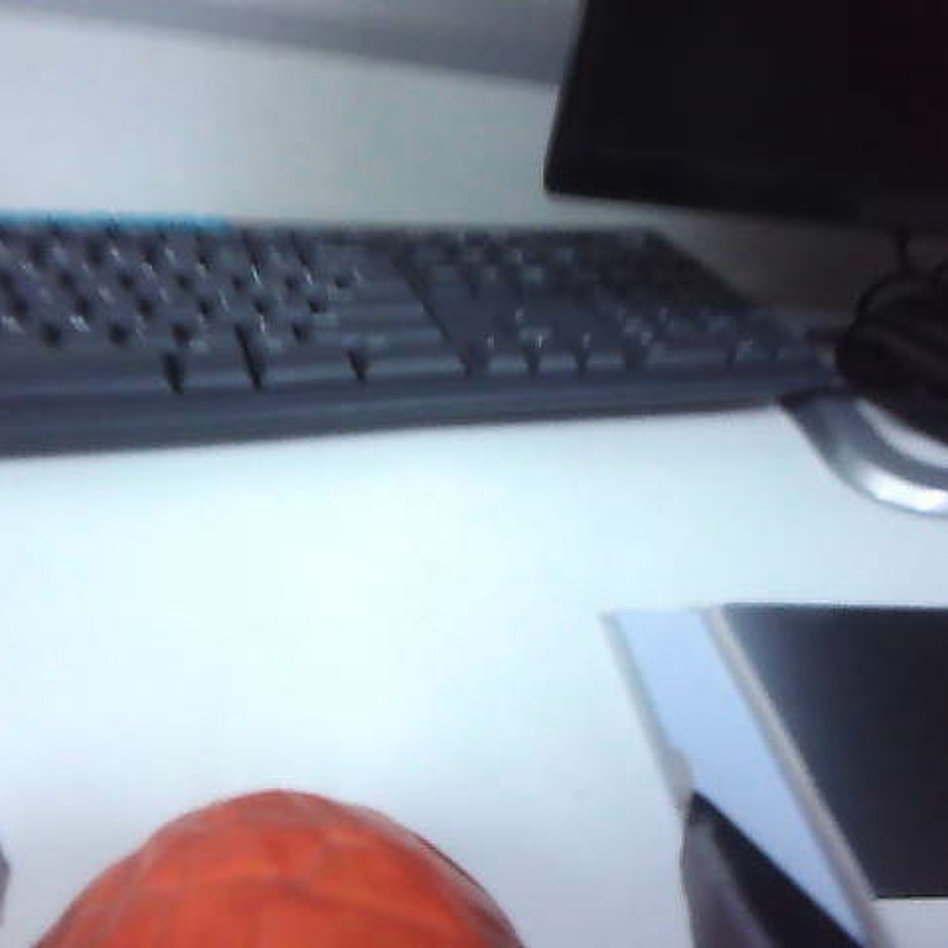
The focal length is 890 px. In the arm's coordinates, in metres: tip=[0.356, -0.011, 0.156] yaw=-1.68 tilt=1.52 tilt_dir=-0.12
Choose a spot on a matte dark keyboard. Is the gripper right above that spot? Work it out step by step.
Matte dark keyboard: pixel (247, 328)
Going straight down, the gripper lands at: (326, 877)
Error right in the picture ≈ -0.043 m
Error up in the picture ≈ 0.213 m
Picture right, in the arm's axes = (cos(yaw), sin(yaw)) = (cos(-1.68), sin(-1.68)) = (-0.109, -0.994)
Picture up, in the arm's axes = (-sin(yaw), cos(yaw)) = (0.994, -0.109)
Move = error right · picture right + error up · picture up = -0.043 · (-0.109, -0.994) + 0.213 · (0.994, -0.109) = (0.216, 0.020) m
New position = tip + move = (0.356, -0.011) + (0.216, 0.020) = (0.572, 0.009) m
Length of the move = √(0.216² + 0.020²) = 0.217 m
Lined up (within 0.02 m)? 0.217 ≥ 0.02, so no
